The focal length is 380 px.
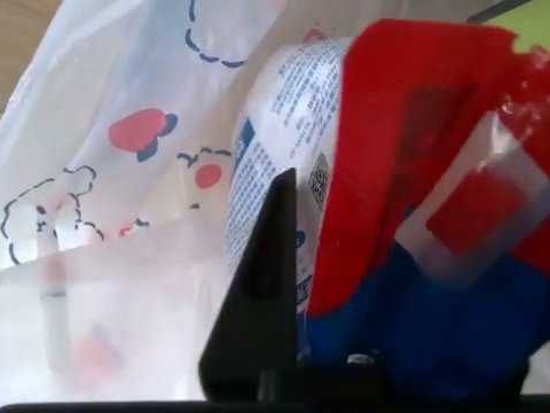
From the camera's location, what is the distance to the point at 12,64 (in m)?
0.415

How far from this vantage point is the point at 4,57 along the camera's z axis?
1.337 feet

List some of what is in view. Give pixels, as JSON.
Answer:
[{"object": "red-and-blue plastic packet", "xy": [440, 207]}]

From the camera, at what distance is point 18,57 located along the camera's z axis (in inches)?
16.31

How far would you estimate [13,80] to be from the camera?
0.425 metres
